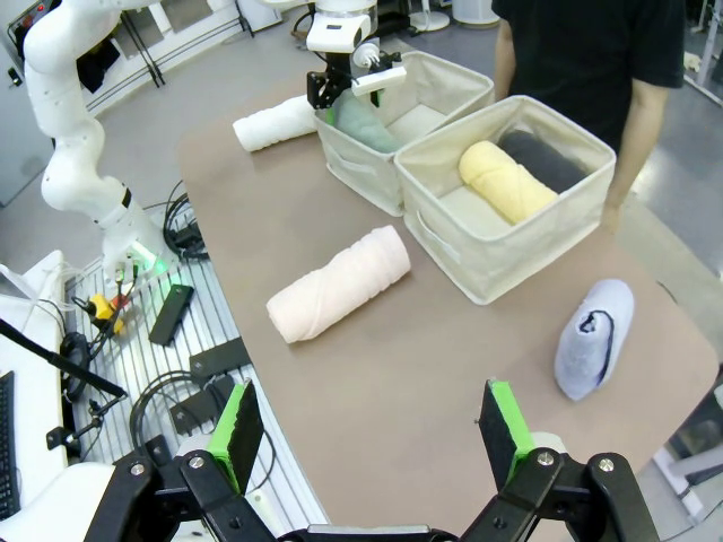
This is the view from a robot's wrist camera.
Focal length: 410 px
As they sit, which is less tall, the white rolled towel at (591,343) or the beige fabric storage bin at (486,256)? The beige fabric storage bin
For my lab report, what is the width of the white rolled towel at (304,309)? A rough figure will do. 3 inches
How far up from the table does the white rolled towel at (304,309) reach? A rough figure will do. 3 inches
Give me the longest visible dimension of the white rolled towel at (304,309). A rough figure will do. 8 inches
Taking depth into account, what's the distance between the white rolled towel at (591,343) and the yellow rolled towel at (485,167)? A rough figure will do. 15 inches
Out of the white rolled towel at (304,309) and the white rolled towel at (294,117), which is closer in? The white rolled towel at (304,309)
